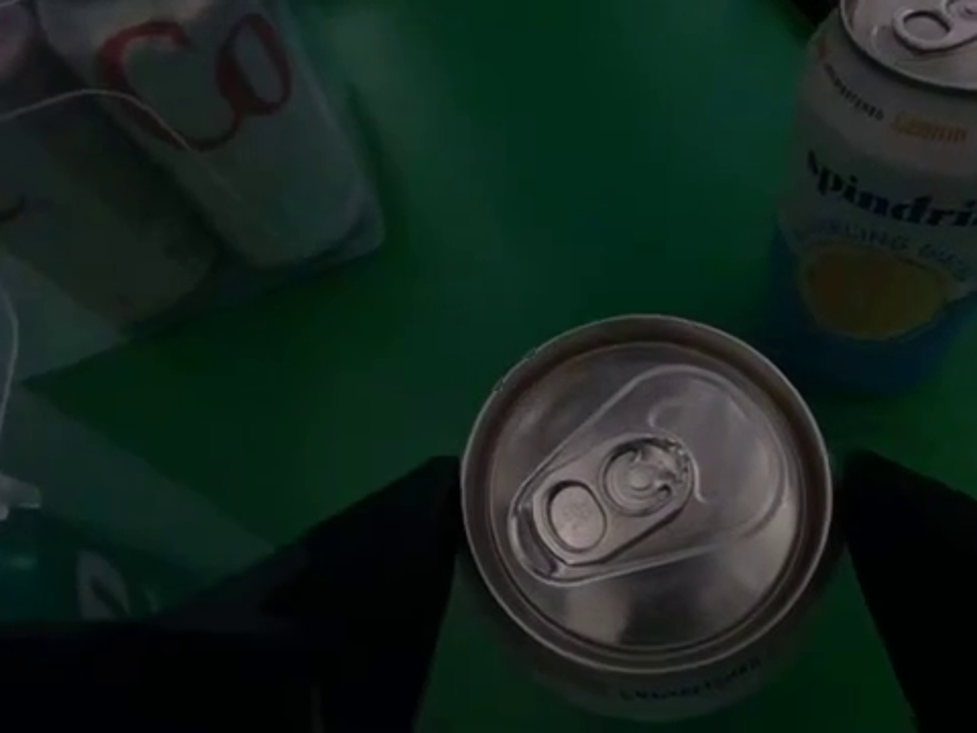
the Spindrift can located at (935, 172) distance (gripper tips) = 9.5 cm.
the loose can located at (644, 499) distance (gripper tips) = 0.4 cm.
